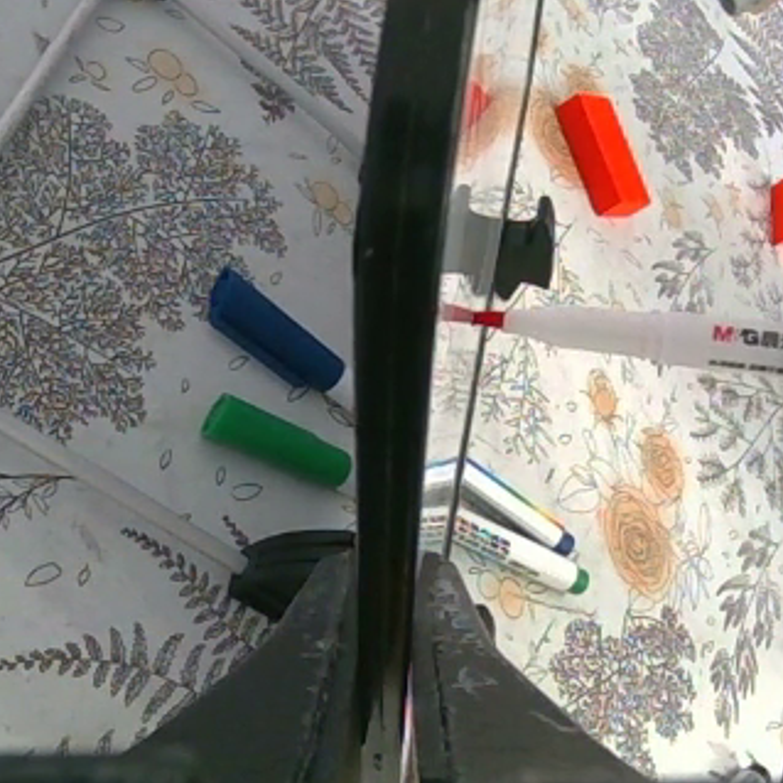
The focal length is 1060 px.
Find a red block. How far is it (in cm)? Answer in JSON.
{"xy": [605, 163], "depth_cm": 43.2}
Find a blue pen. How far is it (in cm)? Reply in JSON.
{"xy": [244, 315], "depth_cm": 27.5}
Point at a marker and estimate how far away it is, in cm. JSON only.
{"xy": [497, 543], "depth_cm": 31.3}
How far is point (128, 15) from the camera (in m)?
0.292
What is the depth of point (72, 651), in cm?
22.2
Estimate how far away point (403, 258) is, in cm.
7.3
